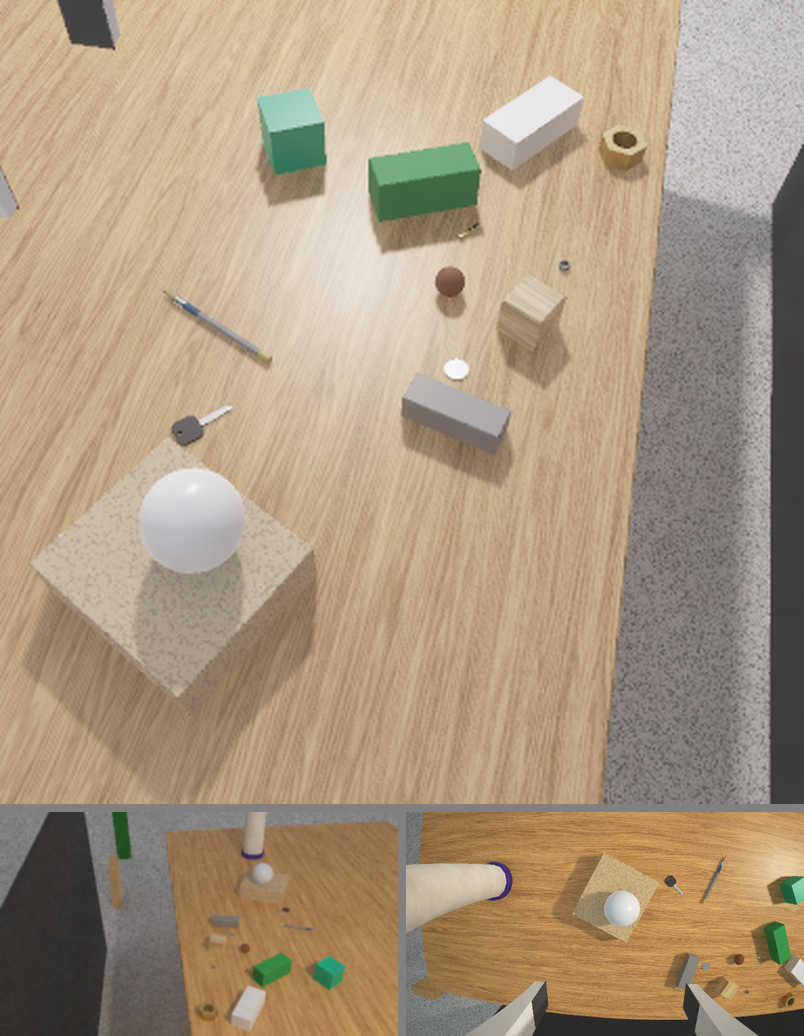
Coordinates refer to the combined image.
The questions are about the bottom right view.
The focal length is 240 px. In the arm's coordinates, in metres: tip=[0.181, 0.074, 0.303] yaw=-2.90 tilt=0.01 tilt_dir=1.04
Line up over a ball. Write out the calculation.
Ball: at (622, 908)
Spot straight below the gripper: (618, 915)
Error right in the image ≈ 0.006 m
Error up in the image ≈ 0.012 m
Image right, in the arm's axes = (cos(yaw), sin(yaw)) = (cos(-2.90), sin(-2.90)) = (-0.971, -0.239)
Image up, in the arm's axes = (-sin(yaw), cos(yaw)) = (0.239, -0.971)
Move = error right × image right + error up × image up = 0.006 × (-0.971, -0.239) + 0.012 × (0.239, -0.971) = (-0.003, -0.013) m
Goal = tip + move = (0.181, 0.074) + (-0.003, -0.013) = (0.178, 0.061) m
Length of the move = √((-0.003)² + (-0.013)²) = 0.013 m
Already lined up (within 0.02 m)? 0.013 < 0.02, so yes
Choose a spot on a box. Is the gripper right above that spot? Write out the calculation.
Box: at (609, 882)
Spot straight below the gripper: (618, 915)
Error right in the image ≈ -0.018 m
Error up in the image ≈ 0.055 m
Image right, in the arm's axes = (cos(yaw), sin(yaw)) = (cos(-2.90), sin(-2.90)) = (-0.971, -0.239)
Image up, in the arm's axes = (-sin(yaw), cos(yaw)) = (0.239, -0.971)
Move = error right × image right + error up × image up = -0.018 × (-0.971, -0.239) + 0.055 × (0.239, -0.971) = (0.031, -0.049) m
Goal = tip + move = (0.181, 0.074) + (0.031, -0.049) = (0.212, 0.025) m
Length of the move = √(0.031² + (-0.049)²) = 0.058 m
Lined up (within 0.02 m)? 0.058 ≥ 0.02, so no
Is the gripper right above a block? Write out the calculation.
Block: at (687, 970)
Spot straight below the gripper: (618, 915)
Error right in the image ≈ 0.158 m
Error up in the image ≈ -0.137 m
Image right, in the arm's axes = (cos(yaw), sin(yaw)) = (cos(-2.90), sin(-2.90)) = (-0.971, -0.239)
Image up, in the arm's axes = (-sin(yaw), cos(yaw)) = (0.239, -0.971)
Move = error right × image right + error up × image up = 0.158 × (-0.971, -0.239) + (-0.137) × (0.239, -0.971) = (-0.186, 0.095) m
Goal = tip + move = (0.181, 0.074) + (-0.186, 0.095) = (-0.005, 0.169) m
Length of the move = √((-0.186)² + 0.095²) = 0.209 m
Lined up (within 0.02 m)? 0.209 ≥ 0.02, so no
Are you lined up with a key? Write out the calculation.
Key: at (672, 882)
Spot straight below the gripper: (618, 915)
Error right in the image ≈ 0.116 m
Error up in the image ≈ 0.057 m
Image right, in the arm's axes = (cos(yaw), sin(yaw)) = (cos(-2.90), sin(-2.90)) = (-0.971, -0.239)
Image up, in the arm's axes = (-sin(yaw), cos(yaw)) = (0.239, -0.971)
Move = error right × image right + error up × image up = 0.116 × (-0.971, -0.239) + 0.057 × (0.239, -0.971) = (-0.099, -0.083) m
Goal = tip + move = (0.181, 0.074) + (-0.099, -0.083) = (0.082, -0.009) m
Length of the move = √((-0.099)² + (-0.083)²) = 0.129 m
Lined up (within 0.02 m)? 0.129 ≥ 0.02, so no
